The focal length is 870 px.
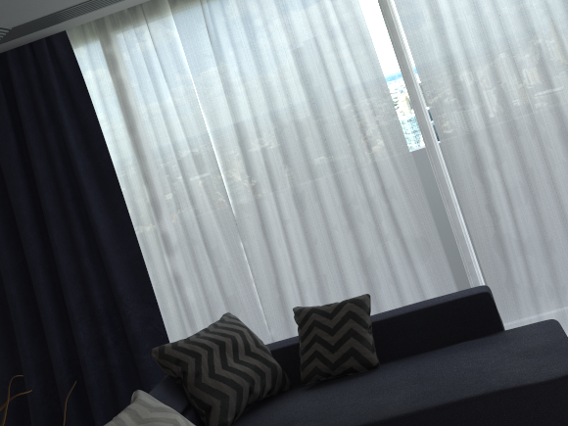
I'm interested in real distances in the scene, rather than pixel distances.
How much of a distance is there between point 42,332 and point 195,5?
2217 mm

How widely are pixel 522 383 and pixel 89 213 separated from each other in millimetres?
2785

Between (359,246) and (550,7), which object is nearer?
(550,7)

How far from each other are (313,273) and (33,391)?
185cm

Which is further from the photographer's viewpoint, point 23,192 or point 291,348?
point 23,192

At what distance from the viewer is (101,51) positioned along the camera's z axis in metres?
5.28

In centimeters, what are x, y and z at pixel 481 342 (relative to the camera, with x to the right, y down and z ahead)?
(93, 60, 421)

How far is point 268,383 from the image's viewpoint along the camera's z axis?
4.38 metres

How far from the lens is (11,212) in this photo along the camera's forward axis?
5.44m

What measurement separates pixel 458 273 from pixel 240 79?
5.61 feet

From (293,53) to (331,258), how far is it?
48.0 inches

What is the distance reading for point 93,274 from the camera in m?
5.34

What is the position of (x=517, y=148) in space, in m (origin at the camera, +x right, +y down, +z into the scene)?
(1.30, -0.36, 4.81)

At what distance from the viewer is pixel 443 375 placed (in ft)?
12.8

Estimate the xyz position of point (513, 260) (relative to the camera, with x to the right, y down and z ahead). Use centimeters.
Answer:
(128, 26, 494)

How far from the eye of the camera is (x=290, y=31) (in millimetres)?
4987

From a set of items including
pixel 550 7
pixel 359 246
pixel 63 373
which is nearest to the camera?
pixel 550 7

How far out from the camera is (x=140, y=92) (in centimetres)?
524

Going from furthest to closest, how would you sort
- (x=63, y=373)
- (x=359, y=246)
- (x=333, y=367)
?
(x=63, y=373) > (x=359, y=246) > (x=333, y=367)

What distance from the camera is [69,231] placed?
210 inches

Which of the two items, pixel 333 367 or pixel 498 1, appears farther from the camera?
pixel 498 1

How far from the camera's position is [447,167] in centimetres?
514

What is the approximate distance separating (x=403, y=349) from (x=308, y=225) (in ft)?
3.25
